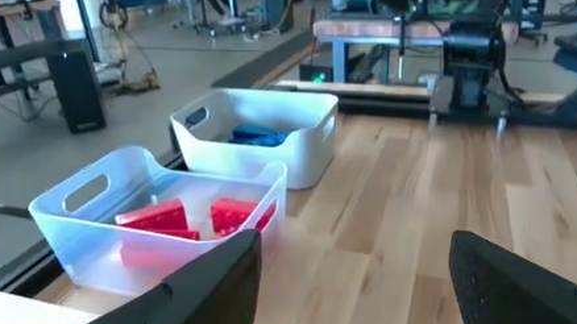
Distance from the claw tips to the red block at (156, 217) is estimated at 356 mm.
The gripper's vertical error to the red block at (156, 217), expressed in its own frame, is 125 mm down.
